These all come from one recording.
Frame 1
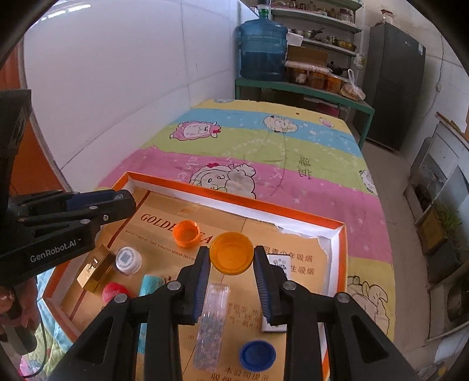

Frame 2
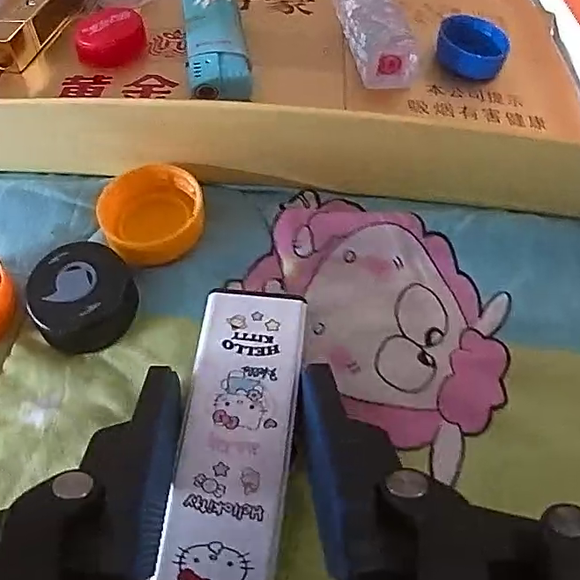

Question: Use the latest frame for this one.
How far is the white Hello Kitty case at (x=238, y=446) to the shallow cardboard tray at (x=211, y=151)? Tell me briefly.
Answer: Best guess: 8.3 centimeters.

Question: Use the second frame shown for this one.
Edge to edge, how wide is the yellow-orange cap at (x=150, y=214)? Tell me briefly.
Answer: About 3.1 centimeters across.

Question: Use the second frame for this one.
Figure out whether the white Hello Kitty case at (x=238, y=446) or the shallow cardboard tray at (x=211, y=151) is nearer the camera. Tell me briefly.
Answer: It looks like the white Hello Kitty case is nearer.

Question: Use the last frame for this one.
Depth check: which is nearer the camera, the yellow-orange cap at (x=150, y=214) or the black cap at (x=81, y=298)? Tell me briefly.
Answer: The black cap, I think.

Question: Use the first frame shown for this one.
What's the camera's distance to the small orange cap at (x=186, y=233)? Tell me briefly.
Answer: Around 19.8 centimeters.

